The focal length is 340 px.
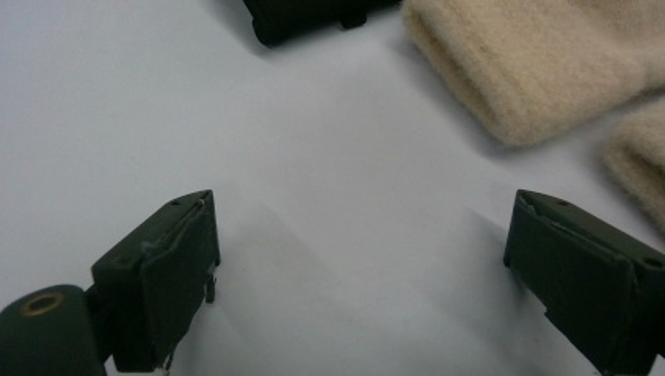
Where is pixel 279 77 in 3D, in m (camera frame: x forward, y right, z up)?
(0.134, -0.020, 0.043)

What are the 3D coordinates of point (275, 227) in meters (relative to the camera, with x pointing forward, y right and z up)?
(0.105, -0.017, -0.012)

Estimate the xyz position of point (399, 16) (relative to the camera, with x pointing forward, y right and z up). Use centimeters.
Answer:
(15.1, 3.0, 7.6)

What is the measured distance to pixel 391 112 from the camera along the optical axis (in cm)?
12.5

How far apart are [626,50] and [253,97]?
0.13 m

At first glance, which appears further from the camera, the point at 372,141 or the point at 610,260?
the point at 372,141

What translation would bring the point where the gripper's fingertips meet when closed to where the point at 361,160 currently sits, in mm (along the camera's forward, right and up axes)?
(3, 1, 16)

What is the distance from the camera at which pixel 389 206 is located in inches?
4.23

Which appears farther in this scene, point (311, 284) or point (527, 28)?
point (527, 28)

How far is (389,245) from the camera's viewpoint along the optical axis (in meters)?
0.10

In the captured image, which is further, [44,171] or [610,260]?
[44,171]

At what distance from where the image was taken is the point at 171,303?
0.215 feet

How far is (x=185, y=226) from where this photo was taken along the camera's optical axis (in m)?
0.07

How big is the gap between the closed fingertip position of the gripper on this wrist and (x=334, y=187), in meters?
0.01

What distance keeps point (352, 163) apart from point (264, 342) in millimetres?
60

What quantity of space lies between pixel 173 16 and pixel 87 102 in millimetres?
55

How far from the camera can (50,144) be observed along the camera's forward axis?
4.78 inches

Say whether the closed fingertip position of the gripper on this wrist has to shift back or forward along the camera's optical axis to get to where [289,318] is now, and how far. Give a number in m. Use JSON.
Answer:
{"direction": "back", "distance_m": 0.020}

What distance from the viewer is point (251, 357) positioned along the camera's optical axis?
0.290ft

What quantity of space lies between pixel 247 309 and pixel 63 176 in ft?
0.26

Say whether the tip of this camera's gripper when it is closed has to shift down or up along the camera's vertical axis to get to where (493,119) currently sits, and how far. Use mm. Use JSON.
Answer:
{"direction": "up", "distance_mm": 29}

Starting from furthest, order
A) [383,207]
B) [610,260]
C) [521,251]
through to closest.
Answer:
[383,207] > [521,251] > [610,260]

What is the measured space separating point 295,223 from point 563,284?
7.0 cm

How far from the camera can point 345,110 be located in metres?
0.13

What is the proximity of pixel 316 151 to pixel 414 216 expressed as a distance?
4.0cm

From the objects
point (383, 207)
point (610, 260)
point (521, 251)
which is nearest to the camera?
point (610, 260)

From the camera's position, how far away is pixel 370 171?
0.11 metres
